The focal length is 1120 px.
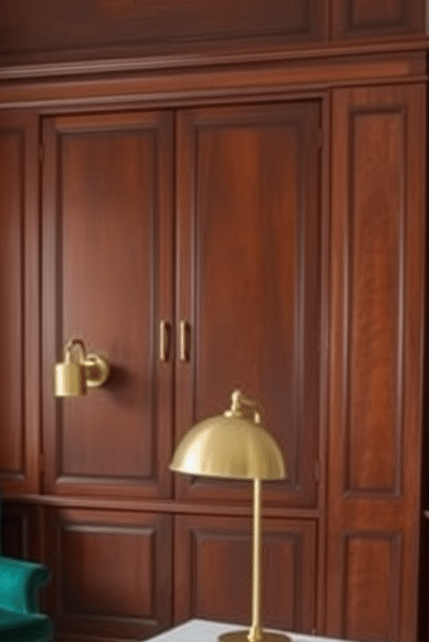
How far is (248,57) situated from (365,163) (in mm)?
614

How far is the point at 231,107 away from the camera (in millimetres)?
4596

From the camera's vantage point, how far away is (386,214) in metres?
4.41

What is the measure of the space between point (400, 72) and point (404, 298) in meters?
0.85

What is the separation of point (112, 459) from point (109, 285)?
73 centimetres

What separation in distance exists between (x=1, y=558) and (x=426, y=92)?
7.89 ft

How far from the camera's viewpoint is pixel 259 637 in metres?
2.41

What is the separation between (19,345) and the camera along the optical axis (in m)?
4.78

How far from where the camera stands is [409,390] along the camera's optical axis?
4351mm

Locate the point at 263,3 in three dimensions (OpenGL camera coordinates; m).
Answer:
(0.19, 1.23, -4.58)

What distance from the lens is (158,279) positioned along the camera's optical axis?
4656 mm

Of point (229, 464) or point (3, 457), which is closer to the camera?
point (229, 464)

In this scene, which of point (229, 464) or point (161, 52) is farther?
point (161, 52)

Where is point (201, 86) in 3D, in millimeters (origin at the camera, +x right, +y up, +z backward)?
(-56, 917, -4577)

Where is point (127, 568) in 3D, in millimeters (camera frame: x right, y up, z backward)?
(-365, -1042, -4645)

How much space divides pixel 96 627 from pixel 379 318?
1.76 m

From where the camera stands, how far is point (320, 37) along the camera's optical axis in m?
4.51

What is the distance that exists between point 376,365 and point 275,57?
49.2 inches

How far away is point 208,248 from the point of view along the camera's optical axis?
4.60 m

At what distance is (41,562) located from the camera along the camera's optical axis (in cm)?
473
